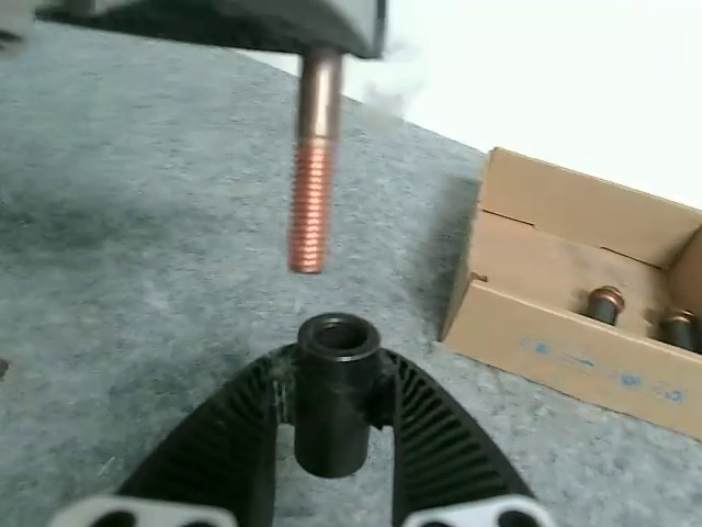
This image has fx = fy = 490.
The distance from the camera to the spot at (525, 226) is 37.4 cm.
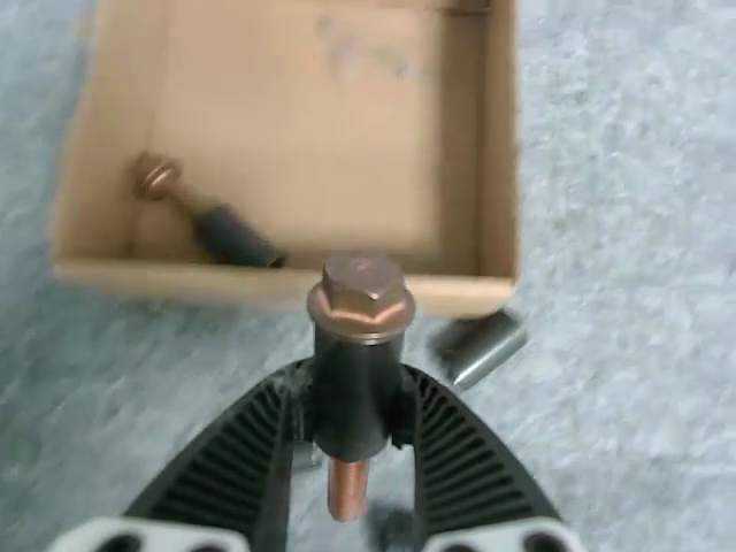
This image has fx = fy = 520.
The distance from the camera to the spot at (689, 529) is 20.9 cm.
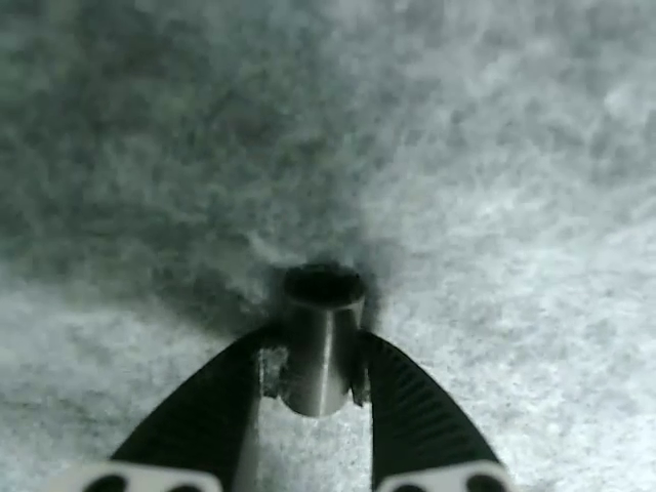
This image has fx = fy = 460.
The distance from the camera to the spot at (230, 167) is 9.8 cm.
